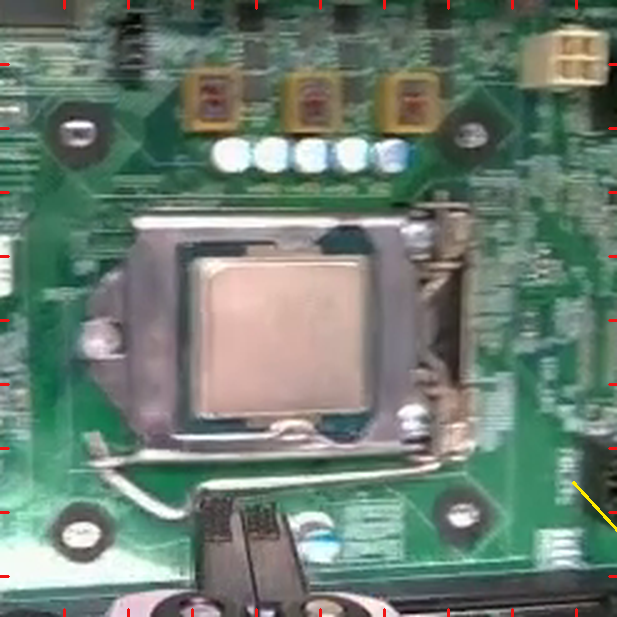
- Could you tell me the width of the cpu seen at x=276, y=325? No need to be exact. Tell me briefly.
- About 3 centimeters.
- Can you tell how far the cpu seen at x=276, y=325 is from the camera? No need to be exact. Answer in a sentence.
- I'd say 18 centimeters.
